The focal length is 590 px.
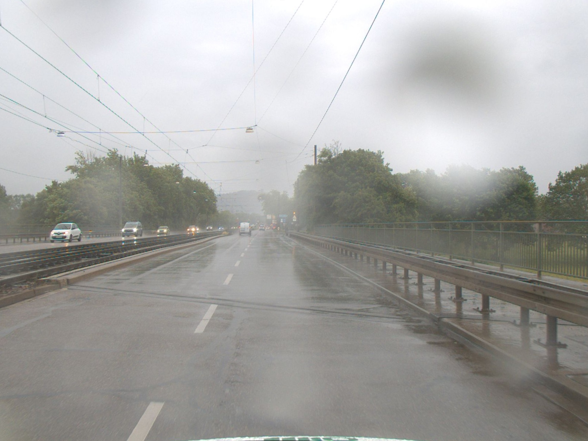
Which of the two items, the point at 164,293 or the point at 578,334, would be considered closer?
the point at 578,334

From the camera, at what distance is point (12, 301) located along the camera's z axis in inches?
405

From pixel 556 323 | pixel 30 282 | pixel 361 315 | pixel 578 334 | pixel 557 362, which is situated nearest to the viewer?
pixel 557 362

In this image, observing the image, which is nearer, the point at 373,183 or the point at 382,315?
the point at 382,315

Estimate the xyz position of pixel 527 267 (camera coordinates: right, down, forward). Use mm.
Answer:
(6188, 1181, 15873)

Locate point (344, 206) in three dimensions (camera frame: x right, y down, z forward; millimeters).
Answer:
(5953, -1543, 69948)

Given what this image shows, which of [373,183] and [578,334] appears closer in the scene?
[578,334]

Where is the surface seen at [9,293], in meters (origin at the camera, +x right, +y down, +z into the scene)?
(-5.82, 1.42, 12.02)

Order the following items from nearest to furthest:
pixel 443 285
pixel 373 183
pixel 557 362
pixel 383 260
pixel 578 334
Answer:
pixel 557 362, pixel 578 334, pixel 443 285, pixel 383 260, pixel 373 183

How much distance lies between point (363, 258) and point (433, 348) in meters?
14.4

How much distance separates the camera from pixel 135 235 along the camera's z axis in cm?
7161

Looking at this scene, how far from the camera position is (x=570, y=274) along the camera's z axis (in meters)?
13.7

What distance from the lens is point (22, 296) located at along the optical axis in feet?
37.7

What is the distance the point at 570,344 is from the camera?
23.1ft

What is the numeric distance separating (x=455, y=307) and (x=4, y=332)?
7114 millimetres

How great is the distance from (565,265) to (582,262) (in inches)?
27.7

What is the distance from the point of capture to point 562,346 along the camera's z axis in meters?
6.90

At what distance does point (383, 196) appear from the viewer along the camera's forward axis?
70.8 meters

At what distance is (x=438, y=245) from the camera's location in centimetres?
2369

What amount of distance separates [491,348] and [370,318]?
2.89m

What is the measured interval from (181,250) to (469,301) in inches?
877

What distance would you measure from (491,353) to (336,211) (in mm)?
62870

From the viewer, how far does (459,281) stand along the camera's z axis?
10.1 m
